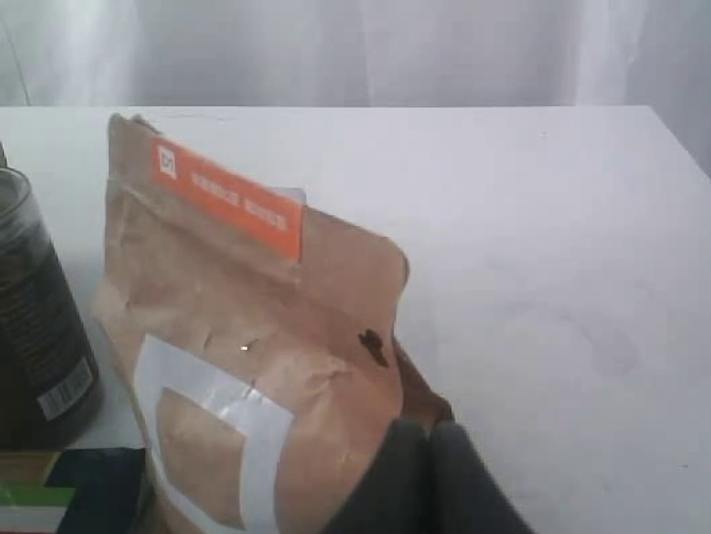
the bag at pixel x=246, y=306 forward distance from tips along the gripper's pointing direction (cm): 8
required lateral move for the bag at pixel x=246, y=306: left
